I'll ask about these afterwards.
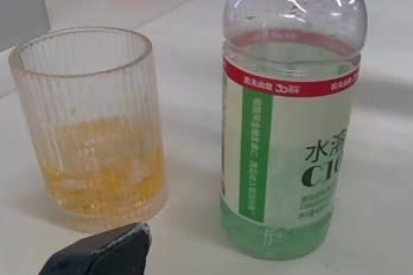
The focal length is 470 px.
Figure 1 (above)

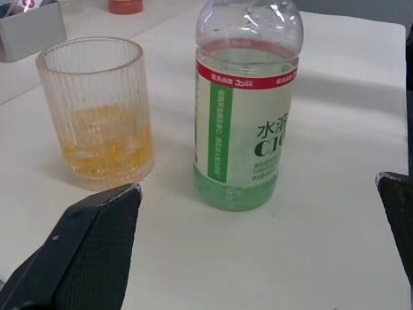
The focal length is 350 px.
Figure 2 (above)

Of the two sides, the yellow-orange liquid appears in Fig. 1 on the left.
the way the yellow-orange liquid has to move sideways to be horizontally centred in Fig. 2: right.
